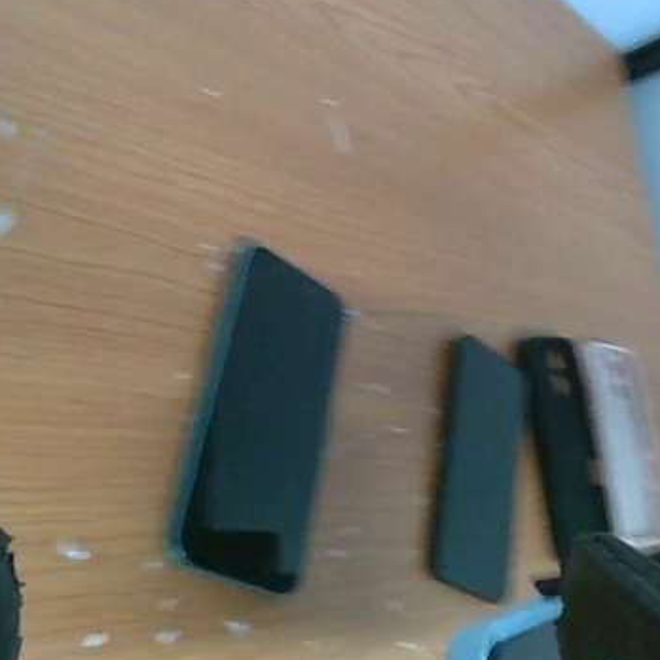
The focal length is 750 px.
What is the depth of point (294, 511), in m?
0.324
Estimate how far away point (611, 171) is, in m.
0.717
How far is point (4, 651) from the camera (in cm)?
9.0
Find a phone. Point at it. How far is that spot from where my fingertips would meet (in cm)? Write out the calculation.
Where the fingertips would meet: pixel (288, 580), depth ~ 9.5 cm
Phone: pixel (249, 486), depth ~ 31.0 cm
Forward = object depth - fingertip depth = 31.0 - 9.5 = 21.5 cm
Right of the fingertips ~ -1.3 cm
Down from the fingertips ~ 3.9 cm
Distance = sqrt(forward**2 + right**2 + down**2) = sqrt(21.5**2 + (-1.3)**2 + 3.9**2) = 21.9 cm
